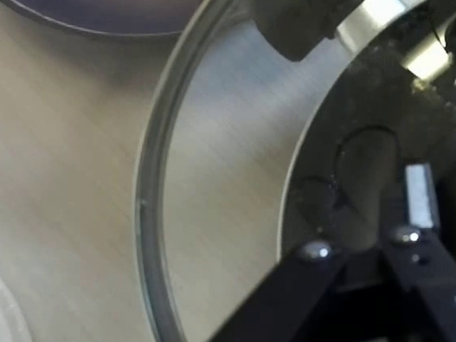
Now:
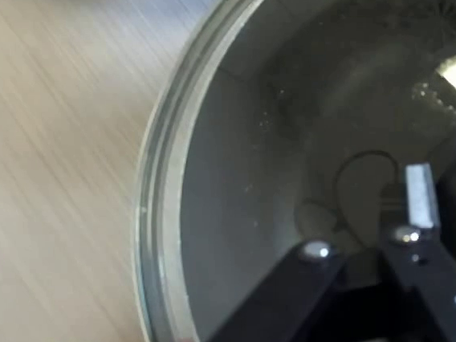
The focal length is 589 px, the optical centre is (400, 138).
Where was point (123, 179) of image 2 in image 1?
[216, 245]
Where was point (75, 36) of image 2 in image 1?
hidden
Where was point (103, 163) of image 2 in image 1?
[197, 234]
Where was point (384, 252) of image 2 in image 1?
on the gripper
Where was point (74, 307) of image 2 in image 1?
out of view
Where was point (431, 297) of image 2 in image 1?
on the gripper
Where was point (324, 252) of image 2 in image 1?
on the gripper
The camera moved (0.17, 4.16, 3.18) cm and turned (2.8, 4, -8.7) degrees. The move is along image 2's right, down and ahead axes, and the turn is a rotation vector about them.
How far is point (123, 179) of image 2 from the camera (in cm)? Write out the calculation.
In image 1: (216, 245)
Lens distortion: small
Corrected for the turn = (216, 245) rotated by (-2.8, -4, 8.7) degrees = (151, 245)
Parallax in y = 245 − 179 = 66 px
Pixels from centre = 245 − 138 = 107 px
Depth = (focal length × move down − pixels from centre × move ahead) / parallax = (589 × 4.16 − 107 × 3.18) / 66 = (2450.24 − 340.26) / 66 = 2109.98 / 66 = 32.0 cm
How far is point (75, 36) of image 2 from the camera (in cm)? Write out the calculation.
In image 1: hidden, so can't triangulate
Depth by eye ≈ 33.1 cm
